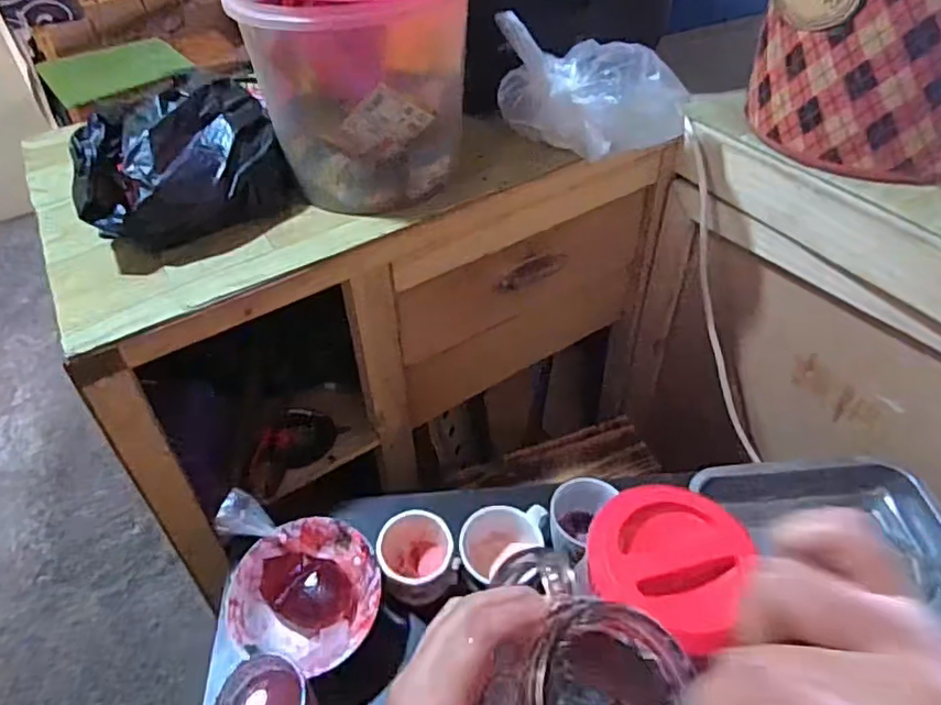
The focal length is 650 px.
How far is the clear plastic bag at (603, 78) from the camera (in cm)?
75.6
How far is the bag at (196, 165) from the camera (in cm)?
71.3
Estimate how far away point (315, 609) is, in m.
0.646
